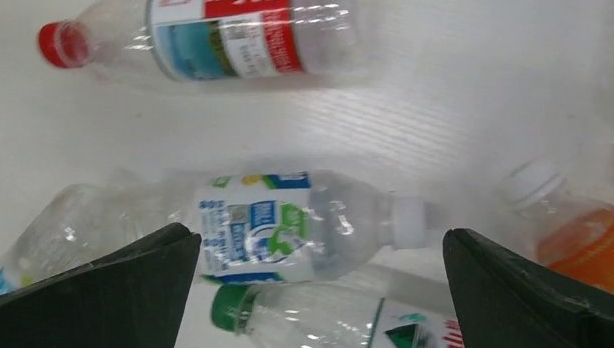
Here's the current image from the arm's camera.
The camera depth at the point at (36, 251) is 28.3 cm.
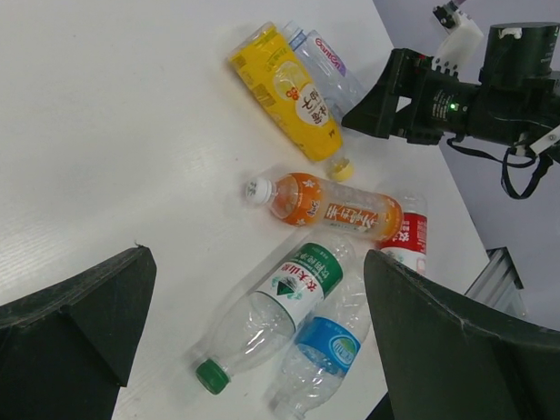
The camera depth at the point at (112, 384) is 11.1 cm.
